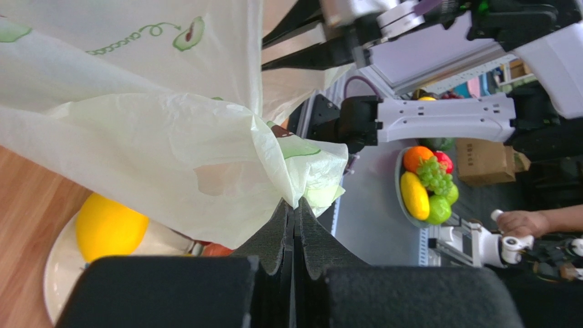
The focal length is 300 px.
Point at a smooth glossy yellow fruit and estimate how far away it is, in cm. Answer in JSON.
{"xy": [110, 224], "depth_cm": 29.0}
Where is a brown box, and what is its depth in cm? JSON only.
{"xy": [490, 162], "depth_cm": 288.7}
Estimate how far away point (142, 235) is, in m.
0.320
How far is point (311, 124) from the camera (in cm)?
59.8
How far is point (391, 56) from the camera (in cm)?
77.1
